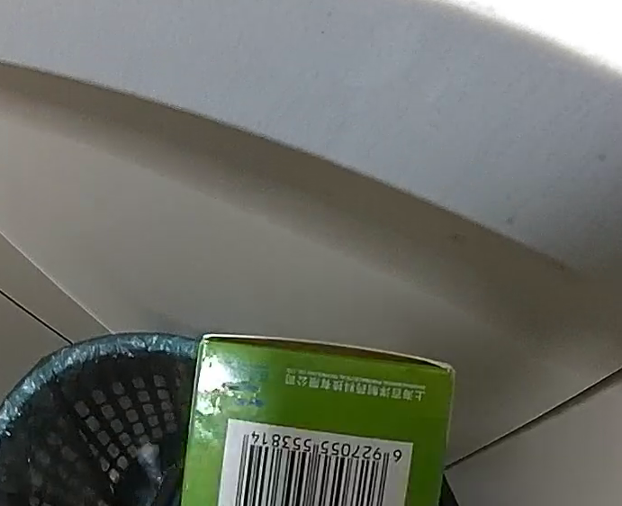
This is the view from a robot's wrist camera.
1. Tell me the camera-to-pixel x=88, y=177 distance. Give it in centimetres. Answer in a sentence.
From the viewpoint of this photo, pixel x=88, y=177 is 21.3 centimeters away.
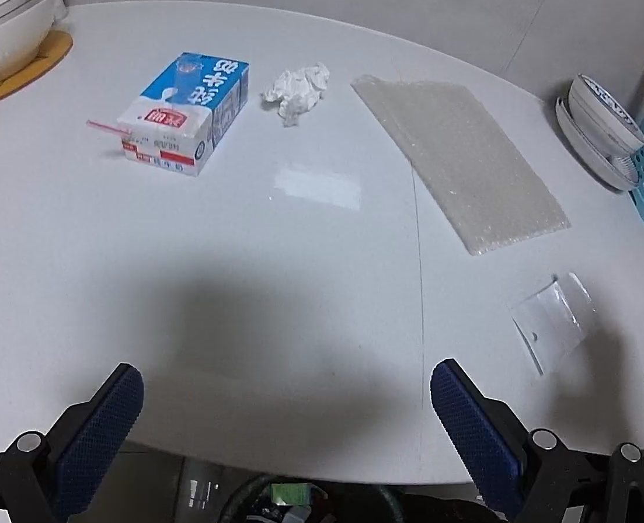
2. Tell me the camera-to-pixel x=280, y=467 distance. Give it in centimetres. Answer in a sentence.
From the viewpoint of this photo, pixel x=280, y=467 is 16.5 centimeters away.
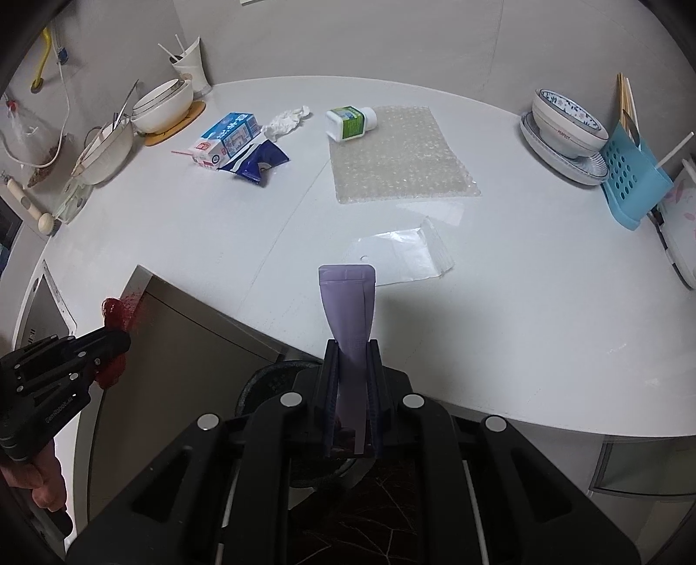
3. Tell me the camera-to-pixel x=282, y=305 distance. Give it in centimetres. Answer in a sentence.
From the viewpoint of this photo, pixel x=282, y=305 is 25.3 centimeters away.
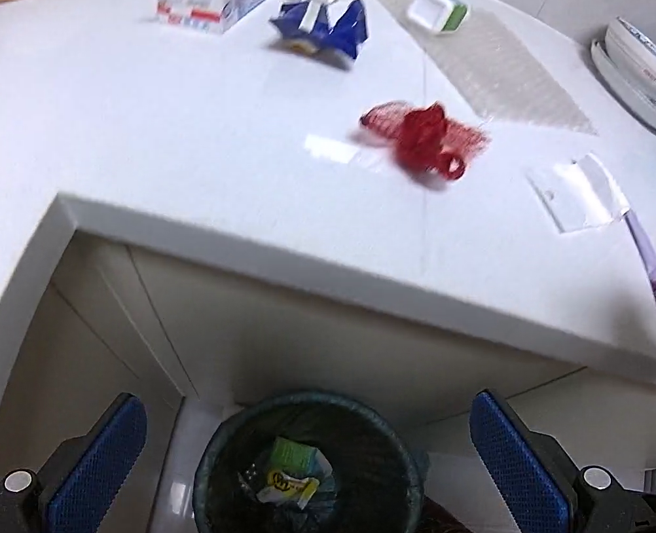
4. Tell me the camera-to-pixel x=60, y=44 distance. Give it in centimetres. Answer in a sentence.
From the viewpoint of this photo, pixel x=60, y=44 is 25.0 centimeters away.
